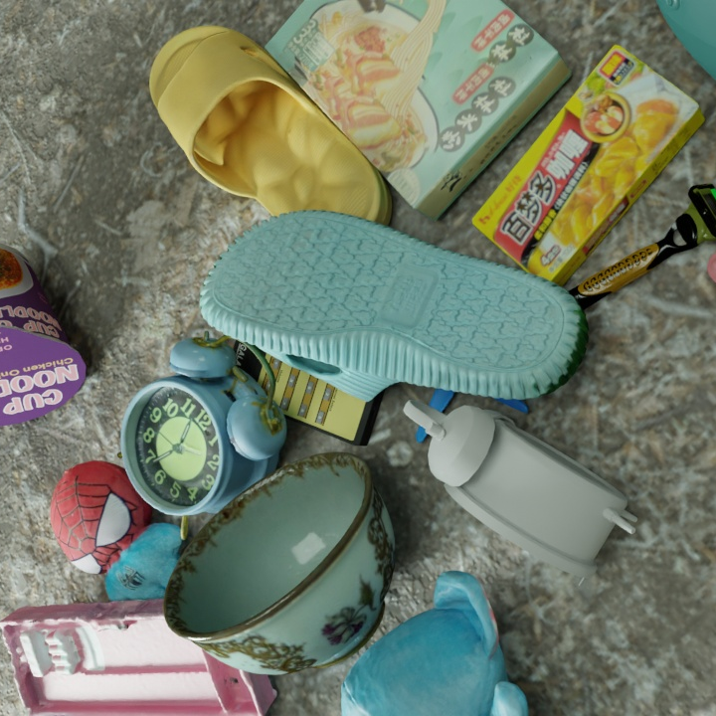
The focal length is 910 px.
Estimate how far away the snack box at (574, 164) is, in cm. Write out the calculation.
Edges: (662, 76), (509, 257)
Real size: about 15.9 cm
Apparent size = sqrt((662 - 509)^2 + (257 - 76)^2) = 237 px
Distance from the camera = focal length * real size / apparent size = 910 * 15.9 / 237 = 61.1 cm
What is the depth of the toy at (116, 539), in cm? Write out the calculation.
Edges: (56, 484), (164, 594)
Real size: about 12.1 cm
Apparent size = sqrt((164 - 56)^2 + (594 - 484)^2) = 154 px
Distance from the camera = focal length * real size / apparent size = 910 * 12.1 / 154 = 71.5 cm
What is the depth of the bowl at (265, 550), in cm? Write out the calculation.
Edges: (171, 572), (393, 572)
Real size: about 14.9 cm
Apparent size = 393 - 171 = 222 px
Distance from the camera = focal length * real size / apparent size = 910 * 14.9 / 222 = 61.1 cm
